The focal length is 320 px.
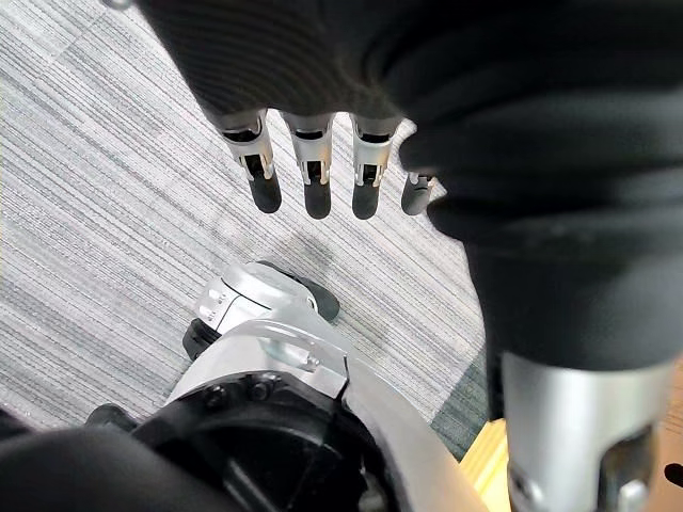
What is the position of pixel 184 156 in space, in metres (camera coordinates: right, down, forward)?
(-0.289, -0.190, 0.558)

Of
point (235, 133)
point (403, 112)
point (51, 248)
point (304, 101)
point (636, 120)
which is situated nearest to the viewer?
point (636, 120)

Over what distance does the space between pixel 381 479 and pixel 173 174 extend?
1.968 feet

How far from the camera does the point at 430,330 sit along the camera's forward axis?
26.60 inches

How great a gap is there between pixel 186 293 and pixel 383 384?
51.5 centimetres

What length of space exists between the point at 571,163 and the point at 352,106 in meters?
0.067

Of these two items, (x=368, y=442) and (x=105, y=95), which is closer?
(x=368, y=442)

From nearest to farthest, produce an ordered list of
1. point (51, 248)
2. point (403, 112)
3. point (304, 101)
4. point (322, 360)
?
point (403, 112) → point (304, 101) → point (322, 360) → point (51, 248)

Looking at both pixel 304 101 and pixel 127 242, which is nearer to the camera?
pixel 304 101

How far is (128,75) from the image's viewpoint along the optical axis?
1.758 ft

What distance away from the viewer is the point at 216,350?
19.4 centimetres

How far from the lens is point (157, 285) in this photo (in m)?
0.550

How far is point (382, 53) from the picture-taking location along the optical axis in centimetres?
6.0

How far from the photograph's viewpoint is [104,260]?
53.1 centimetres

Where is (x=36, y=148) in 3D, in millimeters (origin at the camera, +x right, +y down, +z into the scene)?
(-499, -187, 506)

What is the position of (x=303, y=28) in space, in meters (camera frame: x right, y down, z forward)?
(-0.009, -0.047, 0.063)

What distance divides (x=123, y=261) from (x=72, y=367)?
0.613ft

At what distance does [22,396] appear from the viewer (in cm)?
50.4

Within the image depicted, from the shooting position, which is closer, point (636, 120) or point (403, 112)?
point (636, 120)

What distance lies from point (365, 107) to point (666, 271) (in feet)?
0.271

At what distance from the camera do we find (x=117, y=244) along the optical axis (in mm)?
536

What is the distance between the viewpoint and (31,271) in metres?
0.506

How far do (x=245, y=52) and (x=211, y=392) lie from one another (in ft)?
0.361
